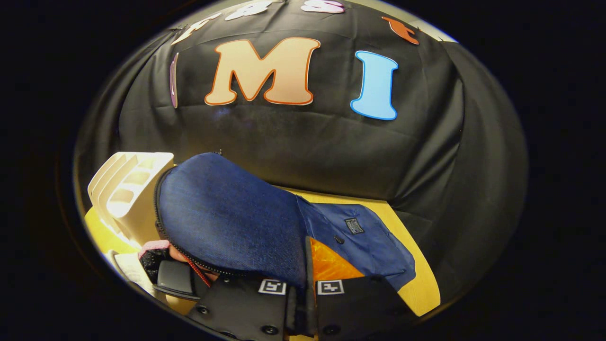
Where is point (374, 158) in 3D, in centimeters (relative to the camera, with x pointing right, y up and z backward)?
(26.2, 6.7, -51.9)

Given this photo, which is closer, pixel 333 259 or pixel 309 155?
pixel 333 259

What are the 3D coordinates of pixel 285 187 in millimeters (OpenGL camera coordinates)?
(-75, -60, -596)

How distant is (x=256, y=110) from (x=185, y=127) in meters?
0.353

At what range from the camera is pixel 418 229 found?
66.3 centimetres

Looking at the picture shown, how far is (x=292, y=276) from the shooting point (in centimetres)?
8.3

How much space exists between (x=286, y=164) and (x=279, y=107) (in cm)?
23.0

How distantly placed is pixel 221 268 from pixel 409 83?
2.427 feet

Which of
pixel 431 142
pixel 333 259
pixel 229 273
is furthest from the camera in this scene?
pixel 431 142

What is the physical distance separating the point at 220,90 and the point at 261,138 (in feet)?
0.901

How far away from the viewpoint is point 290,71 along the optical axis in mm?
393

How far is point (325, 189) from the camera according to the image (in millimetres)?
588

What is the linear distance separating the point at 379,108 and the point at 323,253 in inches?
20.95

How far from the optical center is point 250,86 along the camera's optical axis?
418 mm

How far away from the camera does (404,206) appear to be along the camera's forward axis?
60.9 cm

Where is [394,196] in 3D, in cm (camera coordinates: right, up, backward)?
(40.6, -11.4, -59.3)

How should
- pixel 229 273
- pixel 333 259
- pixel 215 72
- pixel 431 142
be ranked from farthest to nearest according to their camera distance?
pixel 431 142, pixel 215 72, pixel 333 259, pixel 229 273

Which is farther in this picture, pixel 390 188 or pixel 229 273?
pixel 390 188

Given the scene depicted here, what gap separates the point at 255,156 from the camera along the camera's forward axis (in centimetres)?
54.5

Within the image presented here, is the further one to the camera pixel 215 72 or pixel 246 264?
pixel 215 72

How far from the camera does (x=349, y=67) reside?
1.258ft

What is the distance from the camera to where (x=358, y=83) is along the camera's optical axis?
1.341 feet

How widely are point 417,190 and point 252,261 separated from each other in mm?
746
